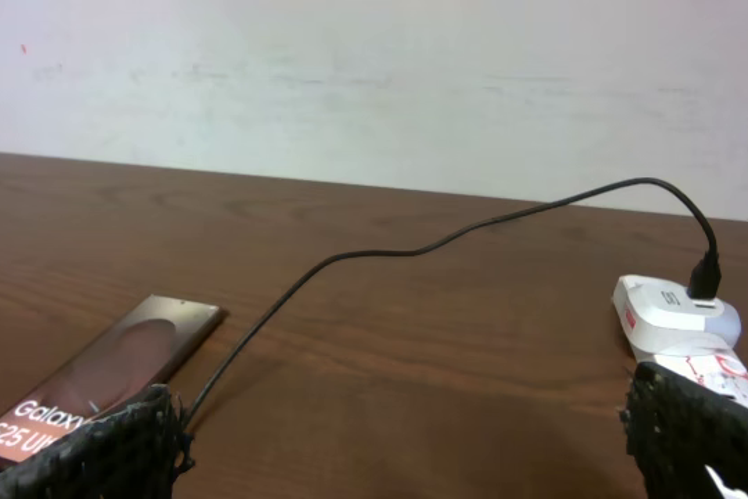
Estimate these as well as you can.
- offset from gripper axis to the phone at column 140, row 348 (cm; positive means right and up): (-18.4, -13.4)
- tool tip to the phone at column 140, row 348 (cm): 30.0
